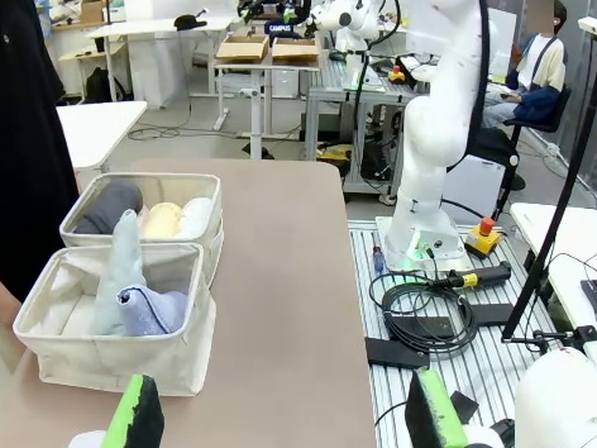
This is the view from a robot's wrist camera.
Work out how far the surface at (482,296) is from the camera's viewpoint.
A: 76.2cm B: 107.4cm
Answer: B
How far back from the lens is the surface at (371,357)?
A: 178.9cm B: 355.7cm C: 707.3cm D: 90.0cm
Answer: D
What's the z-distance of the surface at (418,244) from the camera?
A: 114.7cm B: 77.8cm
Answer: A
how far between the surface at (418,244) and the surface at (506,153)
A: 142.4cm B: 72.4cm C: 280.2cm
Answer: A
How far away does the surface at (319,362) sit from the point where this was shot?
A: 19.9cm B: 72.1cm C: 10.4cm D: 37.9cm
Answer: B
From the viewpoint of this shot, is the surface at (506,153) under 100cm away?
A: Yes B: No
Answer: B
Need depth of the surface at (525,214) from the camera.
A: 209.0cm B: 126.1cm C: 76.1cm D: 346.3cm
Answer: B
